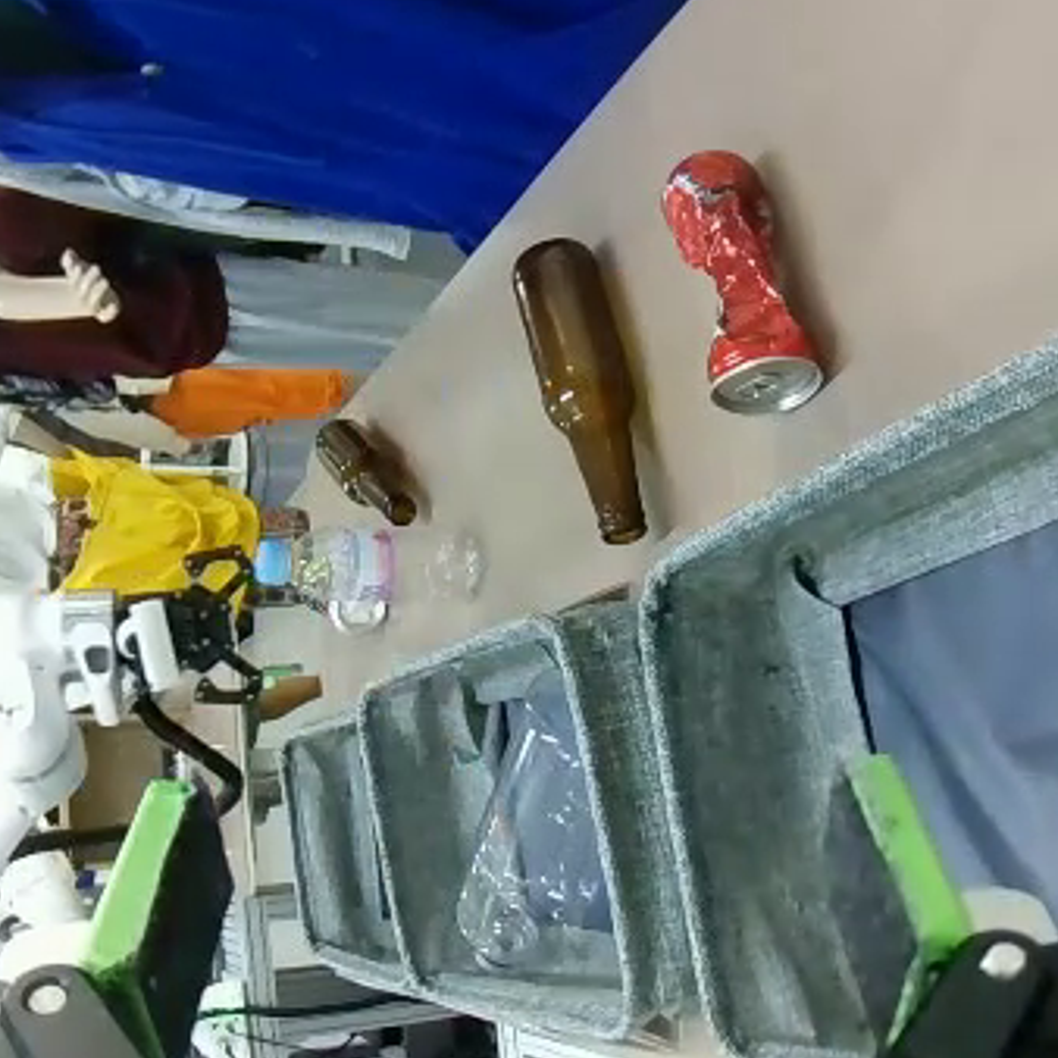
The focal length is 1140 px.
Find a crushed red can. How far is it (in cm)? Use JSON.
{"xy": [765, 367], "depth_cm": 49.2}
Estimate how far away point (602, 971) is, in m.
0.641
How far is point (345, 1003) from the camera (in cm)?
214.0
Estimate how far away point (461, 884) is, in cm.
76.9
